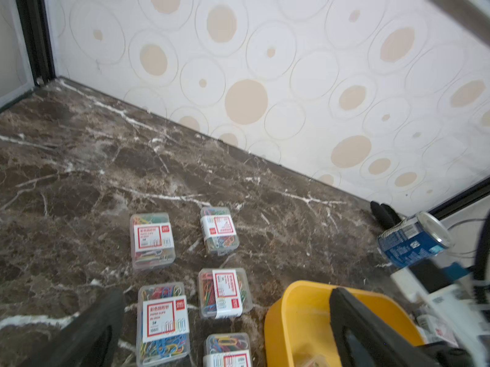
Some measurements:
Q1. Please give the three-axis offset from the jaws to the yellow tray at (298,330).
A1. 11 cm to the right / 22 cm down / 11 cm forward

